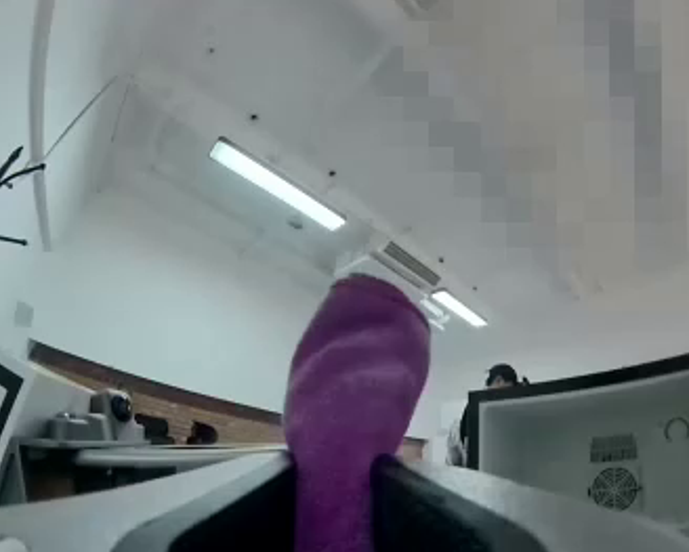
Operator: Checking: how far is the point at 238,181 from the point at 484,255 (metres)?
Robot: It's about 2.92 metres.
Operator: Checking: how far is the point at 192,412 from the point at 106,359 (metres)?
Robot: It's about 0.98 metres.
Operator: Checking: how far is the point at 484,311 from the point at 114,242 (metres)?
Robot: It's about 4.89 metres.
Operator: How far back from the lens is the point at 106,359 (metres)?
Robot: Estimated at 2.39 metres.
